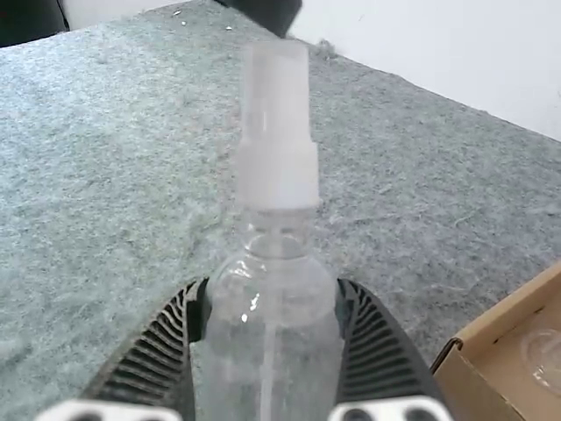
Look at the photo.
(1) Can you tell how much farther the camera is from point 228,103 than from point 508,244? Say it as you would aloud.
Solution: Eleven centimetres
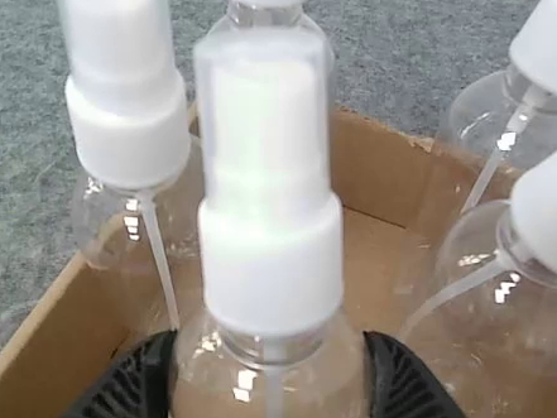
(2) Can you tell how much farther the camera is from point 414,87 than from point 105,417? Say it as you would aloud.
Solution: Twenty-five centimetres
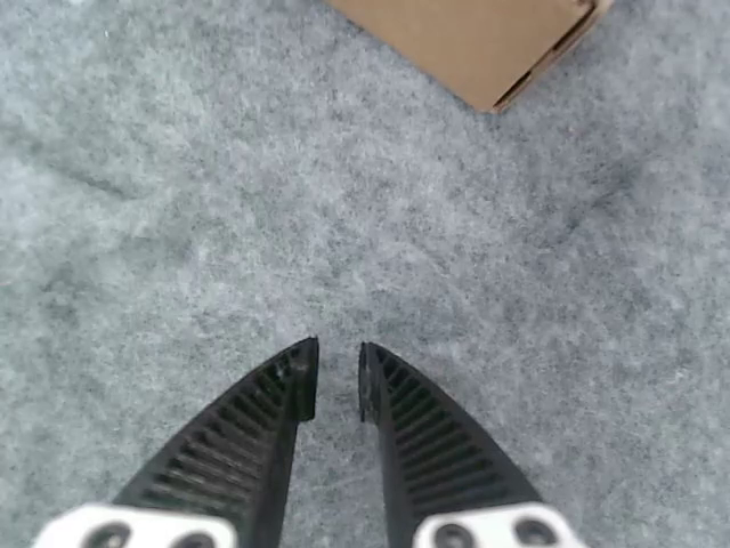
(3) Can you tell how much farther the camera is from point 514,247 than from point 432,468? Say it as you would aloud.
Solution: Six centimetres
